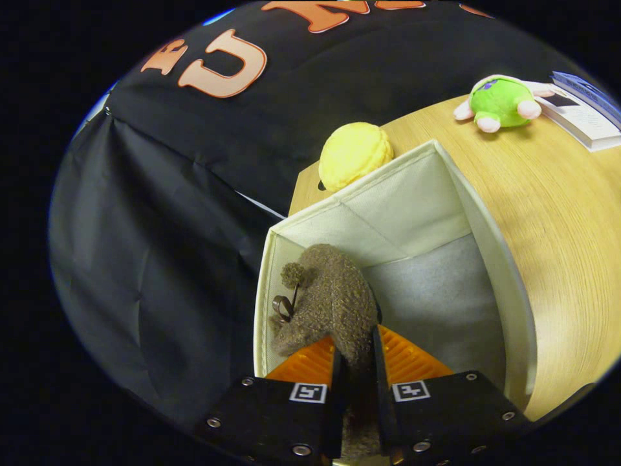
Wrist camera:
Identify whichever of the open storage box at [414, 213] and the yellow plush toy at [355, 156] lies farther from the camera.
yellow plush toy
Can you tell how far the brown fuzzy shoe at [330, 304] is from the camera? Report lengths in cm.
13.2
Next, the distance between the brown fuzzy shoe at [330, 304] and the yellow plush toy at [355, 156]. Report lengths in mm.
296
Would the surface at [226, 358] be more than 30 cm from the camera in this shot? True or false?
True
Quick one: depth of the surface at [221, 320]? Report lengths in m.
0.635
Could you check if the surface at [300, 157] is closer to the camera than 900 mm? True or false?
True
